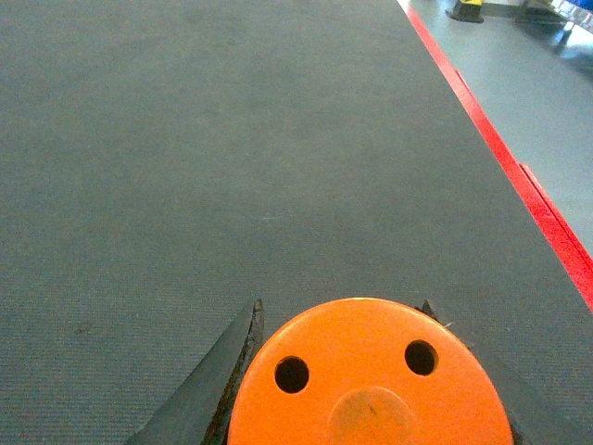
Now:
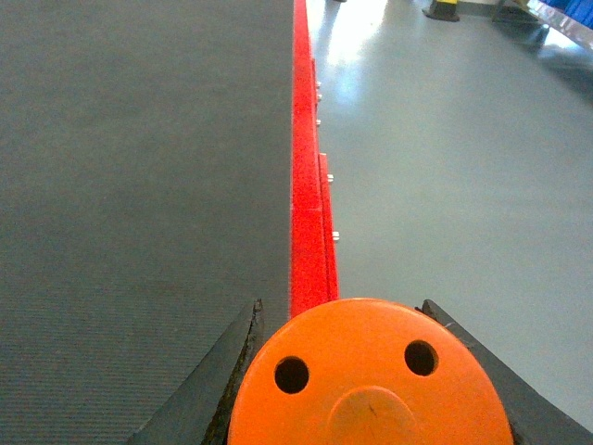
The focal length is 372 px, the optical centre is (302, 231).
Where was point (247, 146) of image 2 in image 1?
[458, 157]
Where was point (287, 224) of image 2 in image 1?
[543, 232]
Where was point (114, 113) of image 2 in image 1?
[321, 124]
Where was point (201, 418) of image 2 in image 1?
on the gripper
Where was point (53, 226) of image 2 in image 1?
[346, 234]
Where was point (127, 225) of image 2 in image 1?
[408, 233]
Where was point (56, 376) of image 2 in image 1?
hidden
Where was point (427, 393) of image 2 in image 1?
on the gripper
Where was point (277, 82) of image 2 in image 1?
[440, 93]
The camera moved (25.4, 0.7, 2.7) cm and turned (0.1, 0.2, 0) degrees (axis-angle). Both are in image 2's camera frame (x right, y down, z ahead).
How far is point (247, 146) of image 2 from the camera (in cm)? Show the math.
Match in image 1: (458, 157)
Lens distortion: small
With the camera's turn undone = (458, 157) rotated by (-0.1, -0.2, 0) degrees = (456, 158)
Parallax in x = 456 - 247 = 209 px
Pixels from centre = 456 - 302 = 154 px
Depth = (focal length * move right - pixels from centre * move ahead) / parallax = (372 * 25.4 - 154 * 2.7) / 209 = (9448.8 - 415.8) / 209 = 9033 / 209 = 43.2 cm
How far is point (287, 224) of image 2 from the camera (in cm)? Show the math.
Match in image 1: (543, 232)
Lens distortion: small
With the camera's turn undone = (543, 232) rotated by (-0.1, -0.2, 0) degrees = (541, 233)
Parallax in x = 541 - 287 = 254 px
Pixels from centre = 541 - 302 = 239 px
Depth = (focal length * move right - pixels from centre * move ahead) / parallax = (372 * 25.4 - 239 * 2.7) / 254 = (9448.8 - 645.3) / 254 = 8803.5 / 254 = 34.7 cm
